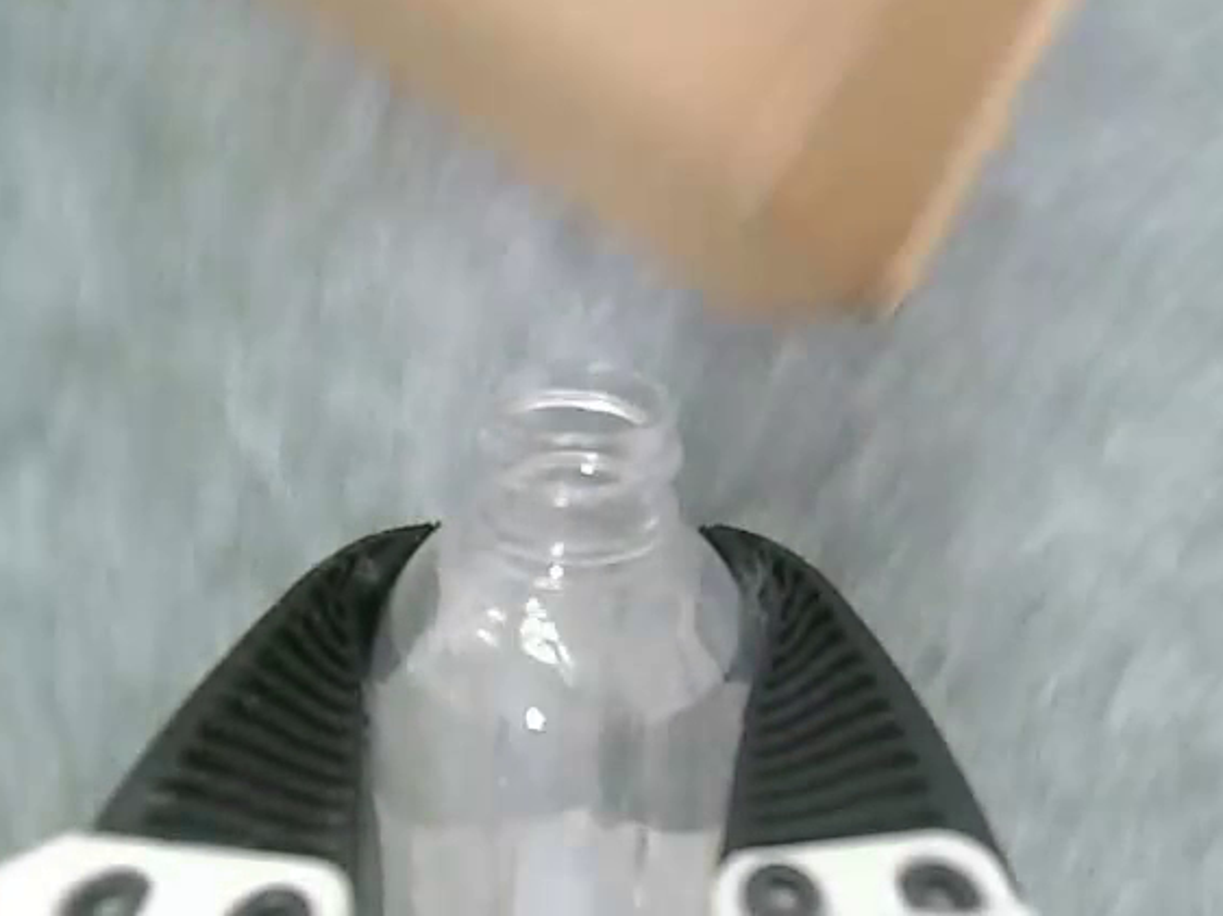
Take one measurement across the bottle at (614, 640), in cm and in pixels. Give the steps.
True span ≈ 4.1 cm
Edge pixels: (377, 640), (745, 640)
Apparent span = 745 - 377 = 368 px
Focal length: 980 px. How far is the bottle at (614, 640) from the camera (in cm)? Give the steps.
Depth = focal length * true span / apparent span = 980 * 4.1 / 368 = 10.9 cm
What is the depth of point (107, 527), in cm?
16.8
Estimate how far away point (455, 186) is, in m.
0.186
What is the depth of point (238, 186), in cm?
17.5
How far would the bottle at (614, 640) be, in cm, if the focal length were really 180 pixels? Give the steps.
Depth = focal length * true span / apparent span = 180 * 4.1 / 368 = 2.0 cm
